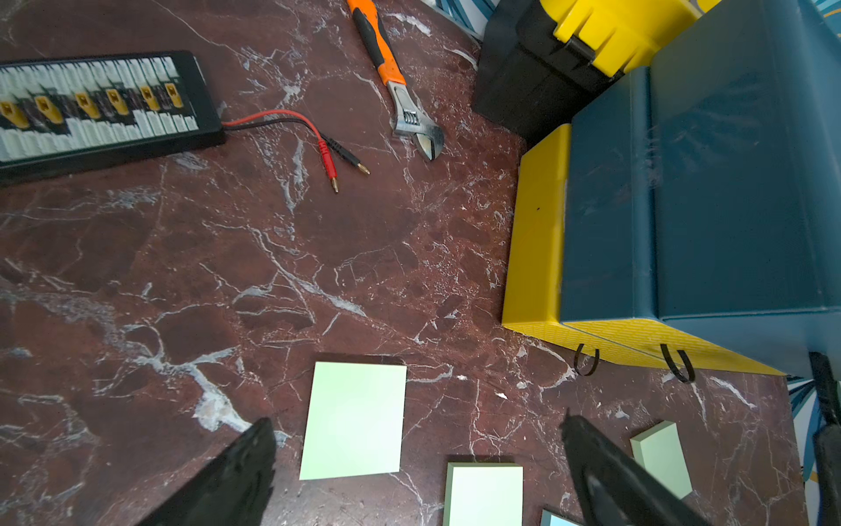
The distance separating the black connector board @ <89, 112> from the fingertips is 0.287 m.
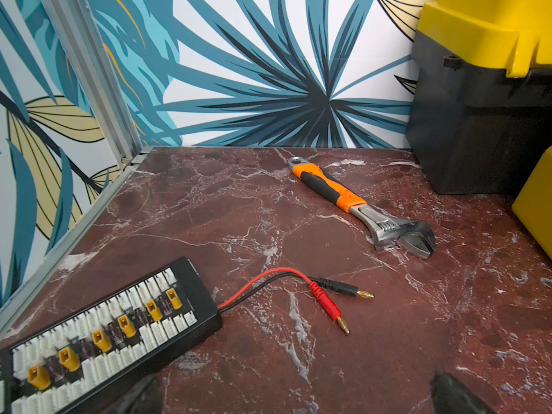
The distance separating the black connector board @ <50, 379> from the fingertips is 0.172 m.
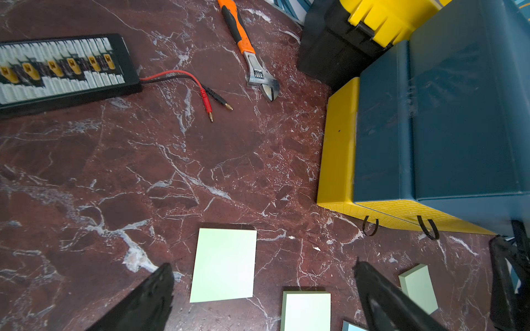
The distance separating the black connector board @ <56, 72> from the fingertips is 0.288 m.
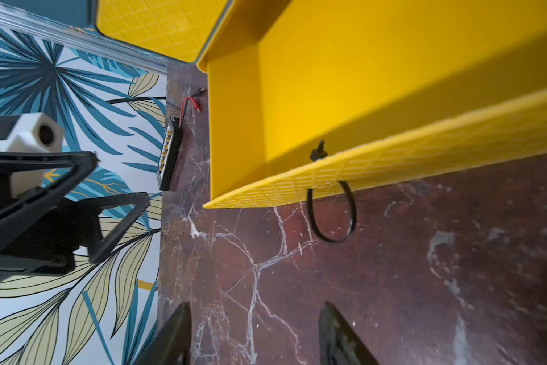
The distance separating the black connector board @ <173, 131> from the fingertips is 0.446 m.
